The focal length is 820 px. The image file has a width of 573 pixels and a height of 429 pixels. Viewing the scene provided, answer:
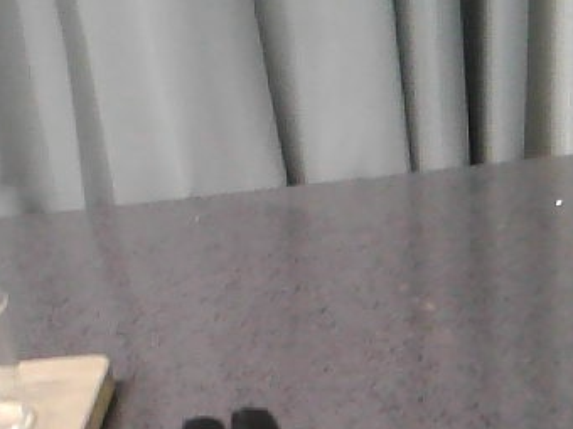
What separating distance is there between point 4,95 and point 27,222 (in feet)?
0.38

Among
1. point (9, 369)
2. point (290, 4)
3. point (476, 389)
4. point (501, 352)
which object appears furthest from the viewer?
point (290, 4)

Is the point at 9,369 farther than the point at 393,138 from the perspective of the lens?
No

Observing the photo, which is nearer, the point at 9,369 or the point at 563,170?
the point at 9,369

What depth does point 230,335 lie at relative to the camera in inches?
18.45

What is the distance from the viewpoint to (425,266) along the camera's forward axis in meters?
0.54

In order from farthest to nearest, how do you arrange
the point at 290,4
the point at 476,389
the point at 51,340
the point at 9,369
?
the point at 290,4, the point at 51,340, the point at 476,389, the point at 9,369

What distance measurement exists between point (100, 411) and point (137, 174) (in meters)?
0.39

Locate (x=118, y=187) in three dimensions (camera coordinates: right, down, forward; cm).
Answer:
(-15.5, -2.5, 75.7)

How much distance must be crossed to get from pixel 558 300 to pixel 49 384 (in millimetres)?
282

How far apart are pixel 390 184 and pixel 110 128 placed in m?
0.25

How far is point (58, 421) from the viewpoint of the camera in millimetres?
363

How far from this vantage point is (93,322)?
0.50 metres

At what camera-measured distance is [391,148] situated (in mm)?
739

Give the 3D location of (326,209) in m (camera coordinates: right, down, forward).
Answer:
(0.032, -0.004, 0.671)

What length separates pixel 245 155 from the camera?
0.73 meters

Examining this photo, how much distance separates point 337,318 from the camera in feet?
1.57

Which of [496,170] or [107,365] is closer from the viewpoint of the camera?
[107,365]

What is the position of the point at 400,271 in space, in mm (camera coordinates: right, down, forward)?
(73, 37, 534)

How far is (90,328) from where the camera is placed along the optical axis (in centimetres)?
49.6

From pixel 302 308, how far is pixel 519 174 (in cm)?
29.7

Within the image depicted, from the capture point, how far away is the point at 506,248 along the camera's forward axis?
0.56 meters

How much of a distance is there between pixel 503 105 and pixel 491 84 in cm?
2.1
